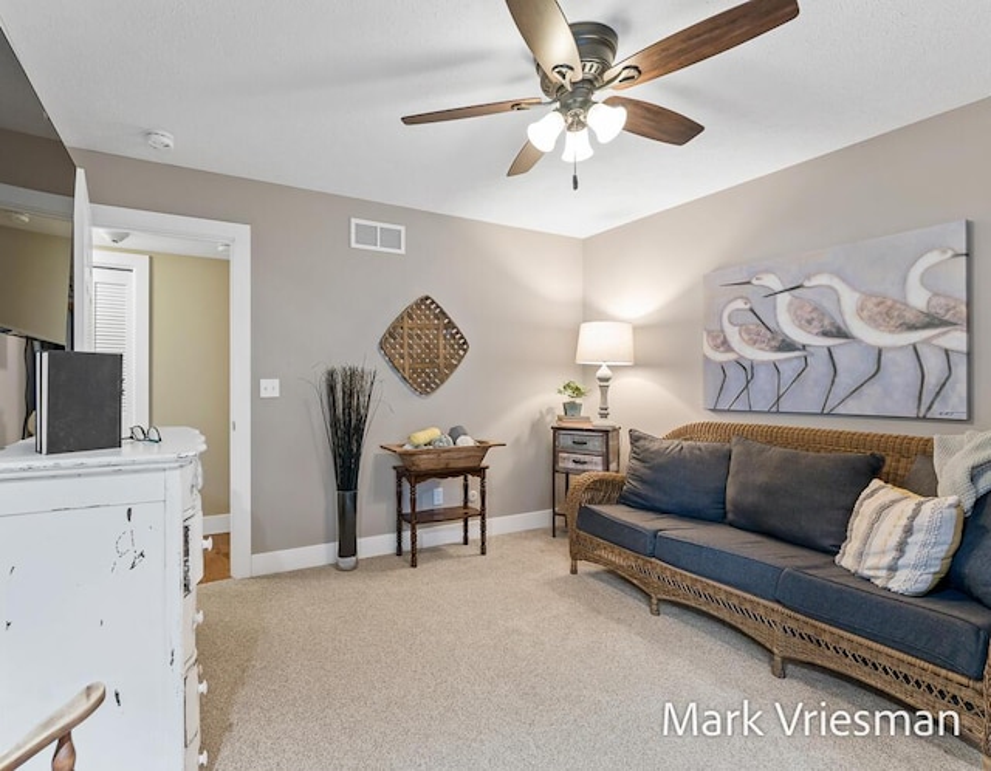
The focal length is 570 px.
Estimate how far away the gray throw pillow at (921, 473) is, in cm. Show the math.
Opposite edges: (921, 454), (921, 496)
Actual size ≈ 18.0 cm
Size in the image = 496 - 454 = 42 px
Depth = focal length × actual size / size in the image = 570 × 18.0 / 42 = 244.3 cm
